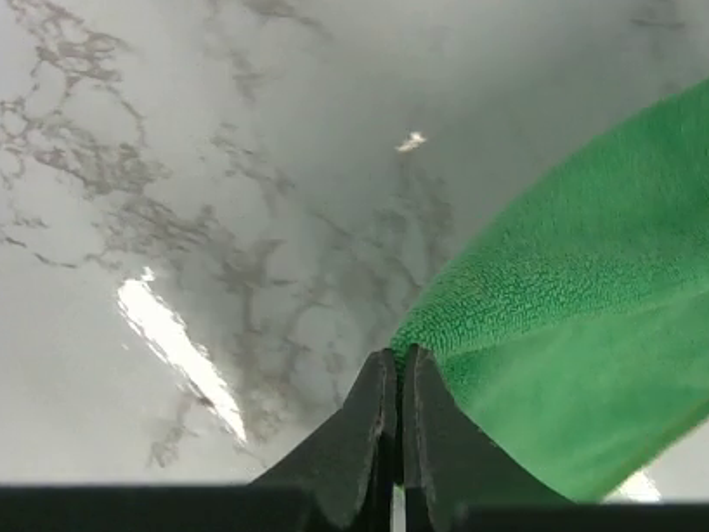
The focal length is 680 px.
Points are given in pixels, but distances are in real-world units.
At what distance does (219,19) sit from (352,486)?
0.264 meters

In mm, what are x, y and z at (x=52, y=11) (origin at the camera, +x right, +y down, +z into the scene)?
(-122, -104, 286)

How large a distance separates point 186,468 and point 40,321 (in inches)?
3.70

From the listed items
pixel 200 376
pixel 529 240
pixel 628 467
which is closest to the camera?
pixel 529 240

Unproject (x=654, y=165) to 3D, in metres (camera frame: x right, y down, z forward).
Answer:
(0.074, -0.025, 0.162)

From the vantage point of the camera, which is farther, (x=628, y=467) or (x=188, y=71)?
(x=188, y=71)

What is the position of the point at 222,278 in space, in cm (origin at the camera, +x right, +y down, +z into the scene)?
(-5.9, 0.6, 31.5)

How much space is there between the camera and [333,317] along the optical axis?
328mm

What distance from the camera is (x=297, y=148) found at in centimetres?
31.2

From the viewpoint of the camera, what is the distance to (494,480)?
0.252ft

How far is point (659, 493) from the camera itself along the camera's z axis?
0.381m

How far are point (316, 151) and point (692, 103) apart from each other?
18.1 cm

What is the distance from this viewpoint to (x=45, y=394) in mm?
309

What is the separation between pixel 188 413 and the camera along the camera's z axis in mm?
322

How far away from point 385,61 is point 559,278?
189 millimetres

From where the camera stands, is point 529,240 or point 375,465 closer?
point 375,465

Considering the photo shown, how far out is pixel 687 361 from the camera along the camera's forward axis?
0.849 ft

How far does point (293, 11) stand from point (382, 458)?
0.843ft

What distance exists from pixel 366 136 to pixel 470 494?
260 millimetres

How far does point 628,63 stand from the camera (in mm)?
336

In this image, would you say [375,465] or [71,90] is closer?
[375,465]

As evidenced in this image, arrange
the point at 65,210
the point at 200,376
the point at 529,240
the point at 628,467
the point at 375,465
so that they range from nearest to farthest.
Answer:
the point at 375,465 < the point at 529,240 < the point at 628,467 < the point at 65,210 < the point at 200,376

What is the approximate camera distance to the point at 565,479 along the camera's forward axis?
26.7 centimetres
